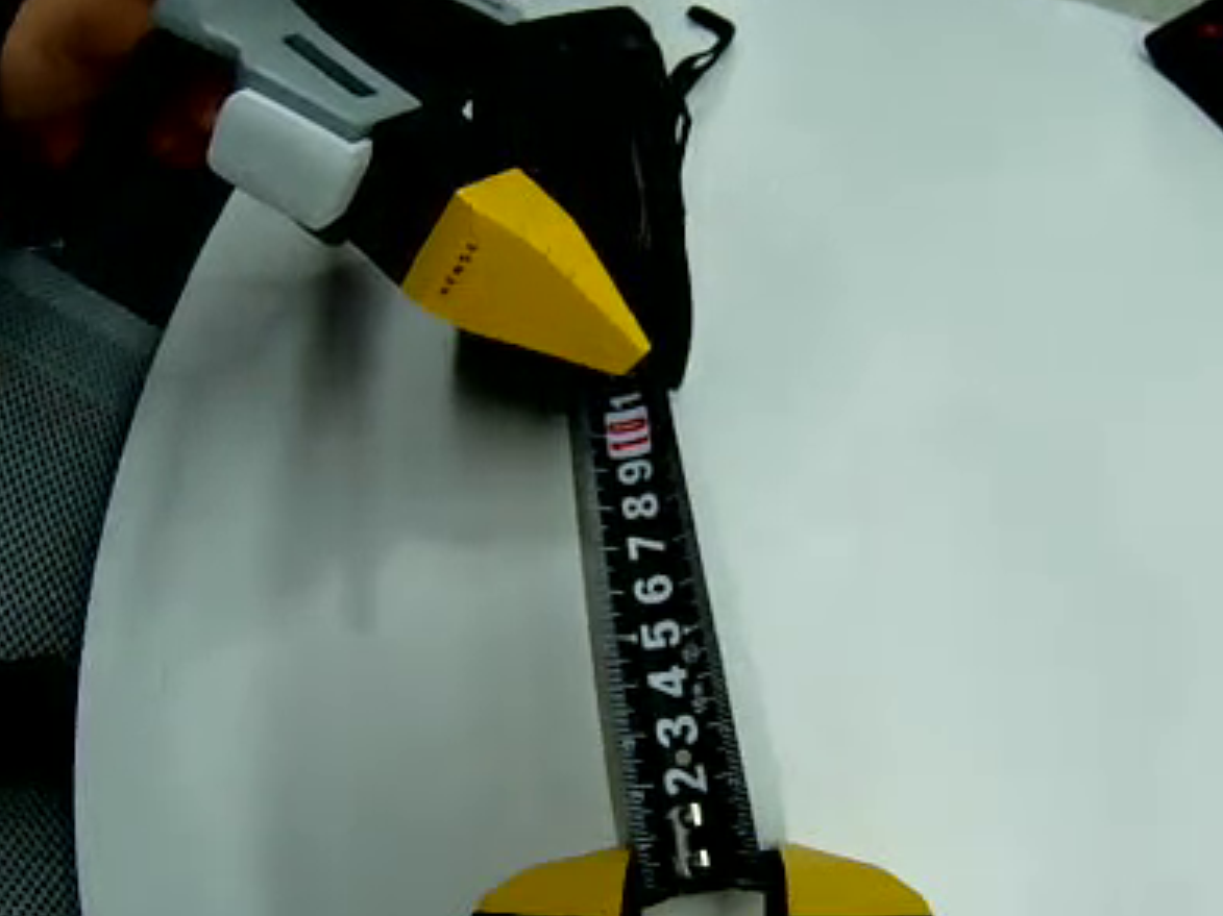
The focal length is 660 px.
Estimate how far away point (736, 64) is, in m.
0.249
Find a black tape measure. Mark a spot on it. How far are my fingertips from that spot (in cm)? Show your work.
Where the fingertips would meet: at (726, 825), depth: about 12.5 cm
Black tape measure: at (667, 708), depth: about 11.7 cm
Ahead = object depth - fingertip depth = 11.7 - 12.5 = -0.8 cm
Right of the fingertips: about -1.1 cm
Down from the fingertips: about -2.8 cm
Total distance = sqrt(ahead^2 + right^2 + down^2) = sqrt((-0.8)^2 + (-1.1)^2 + (-2.8)^2) = 3.1 cm
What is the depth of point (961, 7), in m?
0.296
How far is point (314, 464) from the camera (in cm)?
17.0
